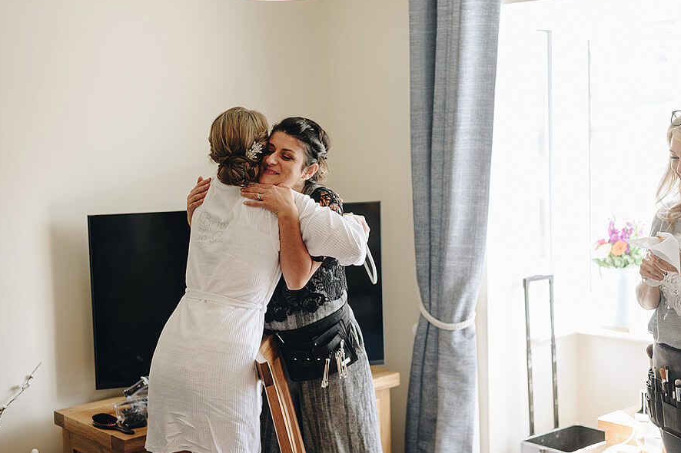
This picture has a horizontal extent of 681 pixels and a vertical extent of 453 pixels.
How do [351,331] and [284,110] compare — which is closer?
[351,331]

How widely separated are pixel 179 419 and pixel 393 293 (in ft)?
5.22

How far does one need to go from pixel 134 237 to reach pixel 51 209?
0.32 m

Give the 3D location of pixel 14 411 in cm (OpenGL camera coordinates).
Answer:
(-117, -66, -260)

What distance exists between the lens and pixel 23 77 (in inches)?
102

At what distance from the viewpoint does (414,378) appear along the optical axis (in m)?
3.01

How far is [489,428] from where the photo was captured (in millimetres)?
2973

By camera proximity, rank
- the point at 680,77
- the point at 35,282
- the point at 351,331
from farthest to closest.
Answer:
the point at 680,77 → the point at 35,282 → the point at 351,331

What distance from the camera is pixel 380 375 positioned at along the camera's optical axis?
3.06 m

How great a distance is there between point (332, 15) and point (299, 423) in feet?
6.80

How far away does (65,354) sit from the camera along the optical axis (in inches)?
107

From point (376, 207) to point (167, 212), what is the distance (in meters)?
0.88

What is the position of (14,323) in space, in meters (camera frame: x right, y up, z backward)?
(-1.16, -0.35, -2.58)

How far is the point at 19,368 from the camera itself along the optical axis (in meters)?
2.60

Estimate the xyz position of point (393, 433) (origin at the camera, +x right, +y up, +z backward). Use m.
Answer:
(0.24, -0.96, -3.38)

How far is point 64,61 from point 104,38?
19 cm

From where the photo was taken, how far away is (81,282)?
274 centimetres

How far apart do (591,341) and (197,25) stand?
229 centimetres

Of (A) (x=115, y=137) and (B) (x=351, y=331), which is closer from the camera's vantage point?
(B) (x=351, y=331)

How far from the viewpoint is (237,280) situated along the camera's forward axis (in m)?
1.92

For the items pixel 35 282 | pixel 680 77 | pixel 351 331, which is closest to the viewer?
pixel 351 331

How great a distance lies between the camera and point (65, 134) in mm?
2688
